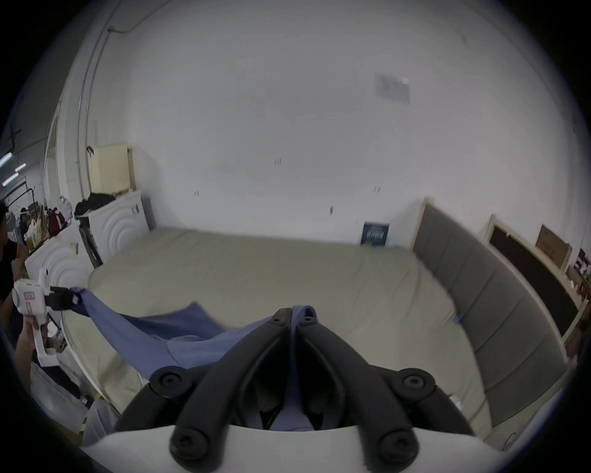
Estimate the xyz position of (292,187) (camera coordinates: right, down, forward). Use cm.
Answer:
(-2.1, -30.2, 106.0)

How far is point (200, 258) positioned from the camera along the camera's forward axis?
87.1 centimetres

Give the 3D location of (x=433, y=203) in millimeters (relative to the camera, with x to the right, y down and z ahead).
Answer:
(874, -210, 868)

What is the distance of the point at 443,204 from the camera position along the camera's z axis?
91.1cm

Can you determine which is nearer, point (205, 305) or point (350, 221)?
point (205, 305)

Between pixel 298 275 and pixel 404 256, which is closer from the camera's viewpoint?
pixel 298 275

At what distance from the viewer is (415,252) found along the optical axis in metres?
0.92

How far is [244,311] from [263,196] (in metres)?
0.75

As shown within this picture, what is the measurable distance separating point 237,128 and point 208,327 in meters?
1.09

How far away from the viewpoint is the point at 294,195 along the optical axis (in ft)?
3.54

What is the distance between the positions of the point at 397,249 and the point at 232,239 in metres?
1.07

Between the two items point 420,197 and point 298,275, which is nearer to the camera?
point 298,275

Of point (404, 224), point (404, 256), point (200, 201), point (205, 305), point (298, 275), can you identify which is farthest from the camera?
point (200, 201)

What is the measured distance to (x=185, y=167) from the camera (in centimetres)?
109.7

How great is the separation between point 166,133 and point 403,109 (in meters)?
1.70

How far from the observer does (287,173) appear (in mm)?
1027

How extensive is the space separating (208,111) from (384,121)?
113.3 cm

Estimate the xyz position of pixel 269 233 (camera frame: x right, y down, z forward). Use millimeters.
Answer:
(-183, -24, 1218)

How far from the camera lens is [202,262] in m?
0.84

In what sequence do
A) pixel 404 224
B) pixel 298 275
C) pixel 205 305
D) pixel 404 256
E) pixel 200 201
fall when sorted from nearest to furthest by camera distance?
pixel 205 305
pixel 298 275
pixel 404 256
pixel 404 224
pixel 200 201

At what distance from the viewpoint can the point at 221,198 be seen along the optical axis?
3.806 ft

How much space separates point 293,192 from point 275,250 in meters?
0.38

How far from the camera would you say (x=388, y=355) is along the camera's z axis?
41.4 centimetres
